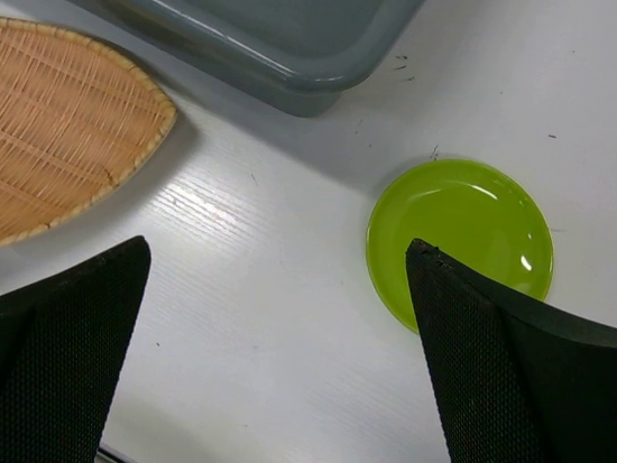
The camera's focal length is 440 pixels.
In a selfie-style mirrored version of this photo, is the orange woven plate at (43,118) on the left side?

No.

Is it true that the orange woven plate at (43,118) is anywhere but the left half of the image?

No.

